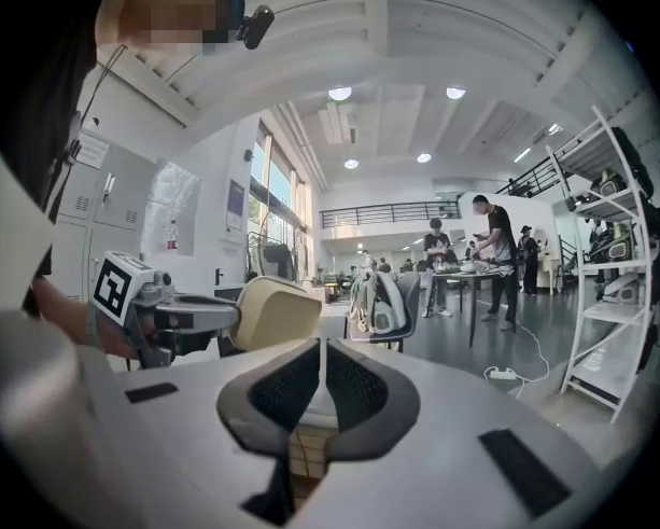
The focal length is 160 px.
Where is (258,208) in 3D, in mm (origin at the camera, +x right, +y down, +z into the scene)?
(-1430, -1128, 3015)

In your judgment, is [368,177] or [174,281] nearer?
[174,281]

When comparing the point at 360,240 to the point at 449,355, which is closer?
the point at 449,355

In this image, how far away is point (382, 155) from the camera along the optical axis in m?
4.972

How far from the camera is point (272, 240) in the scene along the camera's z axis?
274.1 cm

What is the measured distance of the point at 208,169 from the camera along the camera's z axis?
4.613 ft

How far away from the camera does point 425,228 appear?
5.281 meters

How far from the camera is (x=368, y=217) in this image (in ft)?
18.428

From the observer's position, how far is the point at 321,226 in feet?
19.589

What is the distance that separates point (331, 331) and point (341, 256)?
383.8 centimetres

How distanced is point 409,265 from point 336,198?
3563 millimetres

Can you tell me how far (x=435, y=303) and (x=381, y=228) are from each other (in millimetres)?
3518

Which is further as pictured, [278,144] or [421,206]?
[421,206]

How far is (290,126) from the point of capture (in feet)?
10.605

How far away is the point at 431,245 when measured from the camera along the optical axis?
2395 mm

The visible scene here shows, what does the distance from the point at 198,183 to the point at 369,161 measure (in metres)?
5.831

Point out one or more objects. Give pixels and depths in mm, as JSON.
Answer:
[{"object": "container", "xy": [275, 311], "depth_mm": 205}]

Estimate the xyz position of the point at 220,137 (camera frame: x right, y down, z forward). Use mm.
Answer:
(-1388, -1611, 1492)
